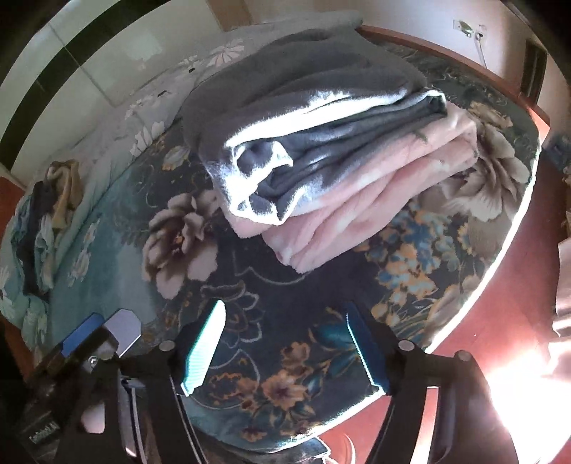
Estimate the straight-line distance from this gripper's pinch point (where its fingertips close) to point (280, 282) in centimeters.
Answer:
9.3

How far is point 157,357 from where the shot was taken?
68 millimetres

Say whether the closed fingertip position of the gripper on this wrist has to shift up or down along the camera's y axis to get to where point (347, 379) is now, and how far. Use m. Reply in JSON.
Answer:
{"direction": "down", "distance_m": 0.089}

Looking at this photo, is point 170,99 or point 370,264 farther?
point 170,99

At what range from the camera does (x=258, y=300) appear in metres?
0.221

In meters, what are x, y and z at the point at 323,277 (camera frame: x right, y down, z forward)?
(0.039, 0.031, 0.211)

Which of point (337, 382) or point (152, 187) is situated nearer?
point (337, 382)

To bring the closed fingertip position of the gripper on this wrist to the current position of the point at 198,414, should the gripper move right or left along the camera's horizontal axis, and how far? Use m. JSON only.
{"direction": "left", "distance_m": 0.102}

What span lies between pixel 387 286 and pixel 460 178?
0.584 feet

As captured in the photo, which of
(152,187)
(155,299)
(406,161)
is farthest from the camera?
(152,187)

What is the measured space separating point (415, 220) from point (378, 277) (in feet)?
0.253

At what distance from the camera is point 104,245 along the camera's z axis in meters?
0.359

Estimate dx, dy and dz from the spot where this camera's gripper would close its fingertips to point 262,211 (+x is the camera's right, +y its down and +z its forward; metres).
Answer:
(-0.015, -0.058, 0.010)

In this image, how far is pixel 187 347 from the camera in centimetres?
7.5

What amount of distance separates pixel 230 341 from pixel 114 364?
0.157 meters

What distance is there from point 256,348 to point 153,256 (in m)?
0.209

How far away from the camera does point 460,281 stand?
16.6cm

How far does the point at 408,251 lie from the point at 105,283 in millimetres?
487

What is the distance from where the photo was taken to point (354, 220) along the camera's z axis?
0.598ft

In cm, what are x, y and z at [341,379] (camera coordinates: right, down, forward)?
(5.3, 12.5, 17.2)

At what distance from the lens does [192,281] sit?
251mm

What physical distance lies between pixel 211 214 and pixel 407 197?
0.238 meters

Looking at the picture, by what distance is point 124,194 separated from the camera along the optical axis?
1.305ft

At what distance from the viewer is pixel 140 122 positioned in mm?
435

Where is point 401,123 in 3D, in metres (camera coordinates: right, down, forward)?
(0.104, -0.108, 0.152)

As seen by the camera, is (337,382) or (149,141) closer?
(337,382)

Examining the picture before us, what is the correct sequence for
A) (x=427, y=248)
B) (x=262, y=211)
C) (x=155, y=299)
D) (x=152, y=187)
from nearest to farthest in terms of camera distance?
(x=262, y=211)
(x=427, y=248)
(x=155, y=299)
(x=152, y=187)
